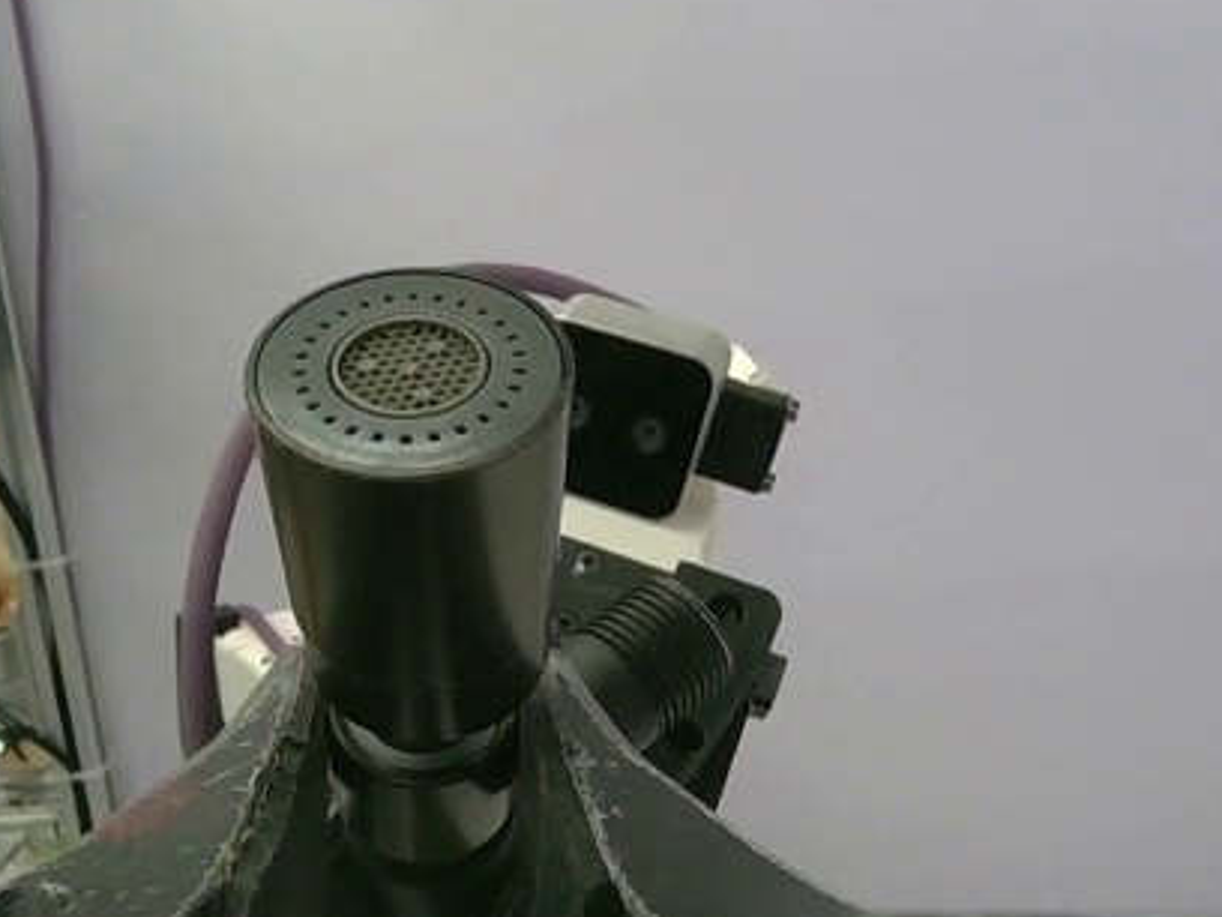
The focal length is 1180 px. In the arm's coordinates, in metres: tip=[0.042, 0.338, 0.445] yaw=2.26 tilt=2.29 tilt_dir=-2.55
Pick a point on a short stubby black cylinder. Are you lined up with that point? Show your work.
Short stubby black cylinder: pixel (408, 394)
Spot straight below the gripper: (455, 859)
Gap right in the image: about 0.002 m
Gap up in the image: about -0.038 m (measured in the arm's xy plane; from this camera angle, the point appears above the landing spot)
Image right, in the arm's axes = (cos(yaw), sin(yaw)) = (cos(2.26), sin(2.26)) = (-0.636, 0.772)
Image up, in the arm's axes = (-sin(yaw), cos(yaw)) = (-0.772, -0.636)
Move = gap right * image right + gap up * image up = 0.002 * (-0.636, 0.772) + (-0.038) * (-0.772, -0.636) = (0.028, 0.026) m
Target = tip + move = (0.042, 0.338) + (0.028, 0.026) = (0.070, 0.364) m
Distance to move = sqrt(0.028^2 + 0.026^2) = 0.038 m
Lined up (within 0.02 m)? 0.038 >= 0.02, so no
